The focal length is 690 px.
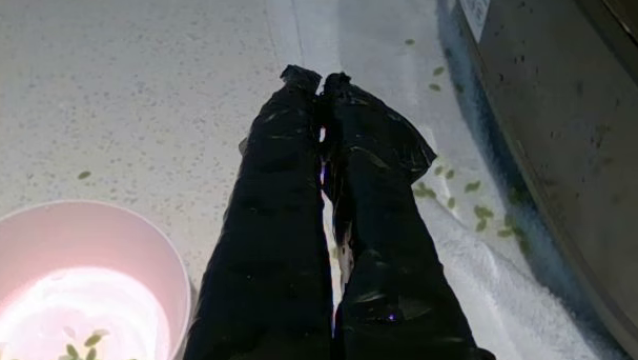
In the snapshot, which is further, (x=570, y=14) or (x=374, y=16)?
(x=374, y=16)

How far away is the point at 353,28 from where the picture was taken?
1.639 feet

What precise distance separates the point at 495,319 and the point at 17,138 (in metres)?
0.298

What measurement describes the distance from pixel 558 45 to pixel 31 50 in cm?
35.1

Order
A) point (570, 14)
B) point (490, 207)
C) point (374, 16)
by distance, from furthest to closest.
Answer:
point (374, 16), point (490, 207), point (570, 14)

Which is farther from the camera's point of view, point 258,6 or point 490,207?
point 258,6

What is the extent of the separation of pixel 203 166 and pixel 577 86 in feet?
0.696

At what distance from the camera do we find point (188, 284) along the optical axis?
0.315m

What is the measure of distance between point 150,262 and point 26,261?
6.4 cm

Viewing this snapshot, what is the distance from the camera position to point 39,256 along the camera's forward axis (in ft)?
1.099

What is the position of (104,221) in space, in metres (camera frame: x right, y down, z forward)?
(-0.107, 0.021, 0.333)

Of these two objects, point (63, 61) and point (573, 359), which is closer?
point (573, 359)

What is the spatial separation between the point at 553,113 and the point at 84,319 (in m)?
0.245

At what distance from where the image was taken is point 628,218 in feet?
0.933

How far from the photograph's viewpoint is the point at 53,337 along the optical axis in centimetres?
32.5

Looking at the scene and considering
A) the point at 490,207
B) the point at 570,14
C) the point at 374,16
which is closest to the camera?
the point at 570,14

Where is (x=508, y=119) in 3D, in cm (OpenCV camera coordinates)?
(9.8, -3.2, 36.8)

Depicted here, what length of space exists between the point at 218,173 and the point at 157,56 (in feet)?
0.392

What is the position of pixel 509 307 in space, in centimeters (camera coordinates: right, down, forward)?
(9.5, 6.4, 35.7)

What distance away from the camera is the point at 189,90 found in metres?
0.451

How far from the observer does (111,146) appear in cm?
41.3

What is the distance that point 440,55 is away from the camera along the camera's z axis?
0.484 meters

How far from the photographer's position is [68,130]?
16.53 inches
